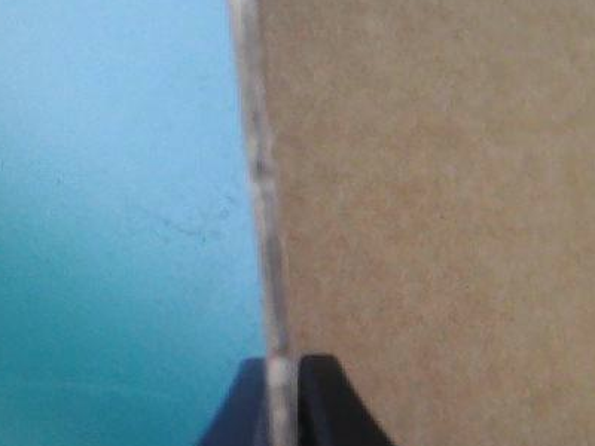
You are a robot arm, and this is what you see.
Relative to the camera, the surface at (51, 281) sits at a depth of 39.3 cm.
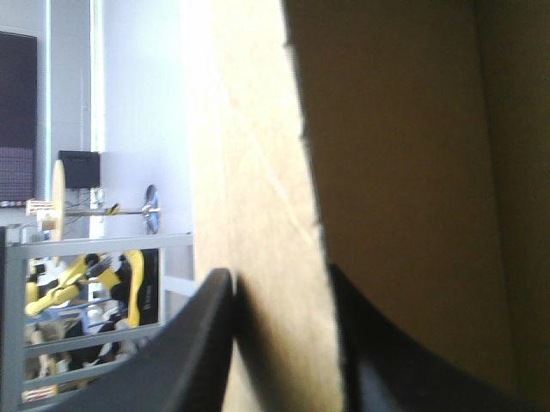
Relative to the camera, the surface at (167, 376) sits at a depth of 6.8 cm.
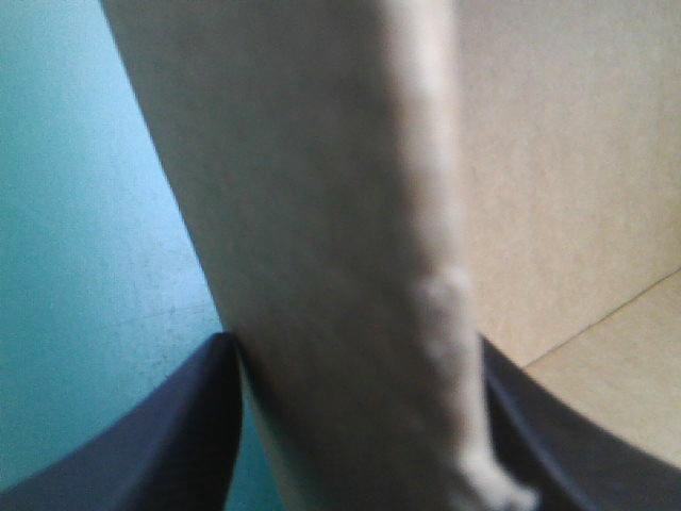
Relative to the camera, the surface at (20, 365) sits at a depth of 34.4 cm.
